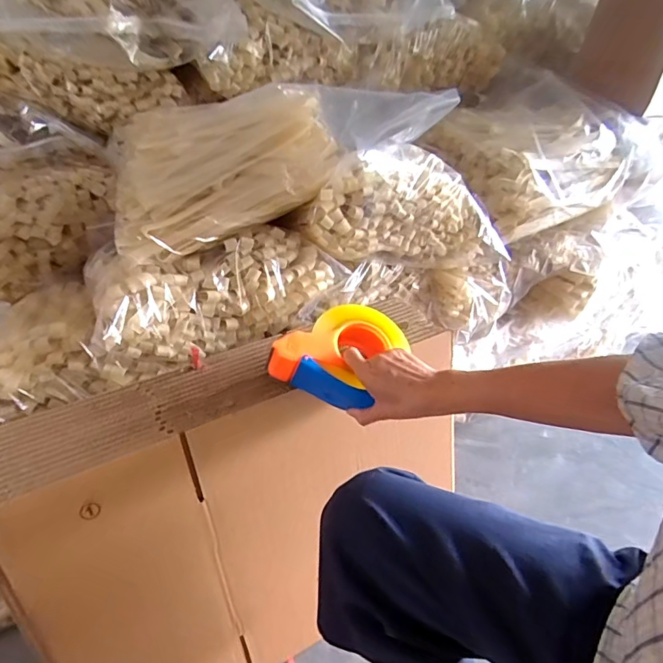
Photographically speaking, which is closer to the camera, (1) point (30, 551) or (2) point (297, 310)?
(1) point (30, 551)

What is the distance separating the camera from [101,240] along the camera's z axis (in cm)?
84.0

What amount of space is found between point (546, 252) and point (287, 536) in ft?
2.29

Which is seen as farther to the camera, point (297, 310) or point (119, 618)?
point (297, 310)

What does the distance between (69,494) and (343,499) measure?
0.29 m

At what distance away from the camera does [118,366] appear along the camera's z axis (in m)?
0.65

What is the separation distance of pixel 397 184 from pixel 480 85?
48.4cm

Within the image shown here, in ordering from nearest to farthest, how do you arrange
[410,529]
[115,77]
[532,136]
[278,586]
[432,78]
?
[410,529]
[278,586]
[115,77]
[532,136]
[432,78]

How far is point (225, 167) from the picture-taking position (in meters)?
0.66

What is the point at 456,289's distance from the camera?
88.7 centimetres

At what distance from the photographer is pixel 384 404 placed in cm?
55.8

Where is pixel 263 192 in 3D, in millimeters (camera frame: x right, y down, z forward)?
(-95, -194, 666)

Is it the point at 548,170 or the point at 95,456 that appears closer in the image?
the point at 95,456

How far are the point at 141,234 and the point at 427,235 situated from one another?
0.46m

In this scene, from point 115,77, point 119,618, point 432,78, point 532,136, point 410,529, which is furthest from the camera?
point 432,78

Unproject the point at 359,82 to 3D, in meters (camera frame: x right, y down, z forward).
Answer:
(0.055, -0.488, 0.933)

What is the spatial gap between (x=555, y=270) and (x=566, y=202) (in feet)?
0.45

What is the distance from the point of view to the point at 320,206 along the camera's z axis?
70.8cm

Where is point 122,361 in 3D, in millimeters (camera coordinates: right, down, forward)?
(-280, 41, 640)

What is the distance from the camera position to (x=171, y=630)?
2.057ft

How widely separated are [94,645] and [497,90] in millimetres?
1194

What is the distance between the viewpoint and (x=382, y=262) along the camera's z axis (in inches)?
31.98

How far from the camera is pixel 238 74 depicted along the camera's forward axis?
33.44 inches
